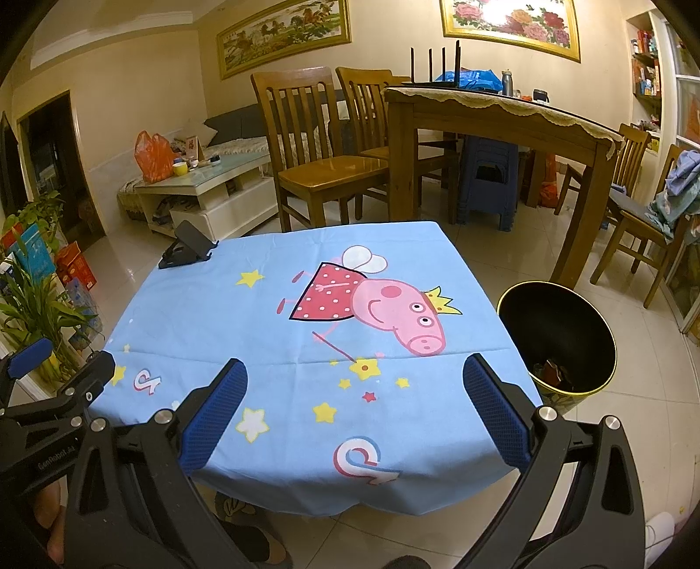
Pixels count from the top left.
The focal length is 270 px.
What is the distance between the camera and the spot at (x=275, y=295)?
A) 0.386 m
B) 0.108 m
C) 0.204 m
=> A
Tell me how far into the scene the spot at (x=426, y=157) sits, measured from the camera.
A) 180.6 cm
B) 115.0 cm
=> B
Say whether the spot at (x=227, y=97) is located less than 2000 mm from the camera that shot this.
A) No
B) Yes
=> A
